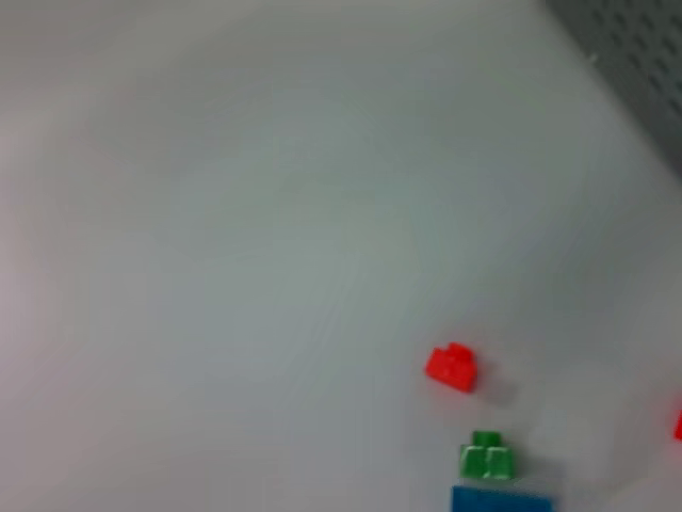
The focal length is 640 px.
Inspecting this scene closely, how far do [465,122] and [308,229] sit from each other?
78 millimetres

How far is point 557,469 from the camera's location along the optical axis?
0.22 metres

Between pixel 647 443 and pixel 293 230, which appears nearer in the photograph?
pixel 647 443

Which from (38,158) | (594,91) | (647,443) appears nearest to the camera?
(647,443)

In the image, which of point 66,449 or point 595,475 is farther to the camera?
point 66,449

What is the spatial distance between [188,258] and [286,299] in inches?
1.91

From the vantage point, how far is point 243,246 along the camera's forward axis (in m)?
0.27

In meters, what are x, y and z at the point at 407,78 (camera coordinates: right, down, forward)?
(0.026, -0.077, 0.277)

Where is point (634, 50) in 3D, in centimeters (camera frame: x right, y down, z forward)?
(10.5, -7.6, 23.8)

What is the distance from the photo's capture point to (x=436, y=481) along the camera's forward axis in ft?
0.75

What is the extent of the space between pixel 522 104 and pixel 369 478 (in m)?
0.16

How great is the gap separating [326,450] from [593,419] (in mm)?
95

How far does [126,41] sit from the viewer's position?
31.6 centimetres

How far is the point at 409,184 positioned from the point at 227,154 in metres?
0.08

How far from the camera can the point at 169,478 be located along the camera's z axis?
0.25 m

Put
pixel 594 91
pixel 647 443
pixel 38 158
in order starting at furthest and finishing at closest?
pixel 38 158
pixel 594 91
pixel 647 443

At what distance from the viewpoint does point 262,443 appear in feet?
0.81

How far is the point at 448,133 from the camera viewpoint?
0.27 m

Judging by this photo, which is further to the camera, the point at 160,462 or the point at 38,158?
the point at 38,158

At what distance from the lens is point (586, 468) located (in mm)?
220

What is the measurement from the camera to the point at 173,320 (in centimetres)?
26.9

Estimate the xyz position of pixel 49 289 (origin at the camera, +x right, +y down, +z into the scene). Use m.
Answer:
(-0.131, 0.014, 0.286)

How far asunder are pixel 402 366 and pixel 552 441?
0.06m
